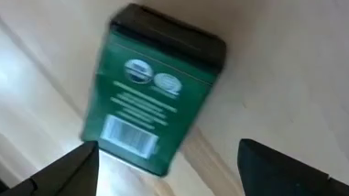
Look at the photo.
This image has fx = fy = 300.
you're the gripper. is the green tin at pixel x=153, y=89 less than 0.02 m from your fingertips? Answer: no
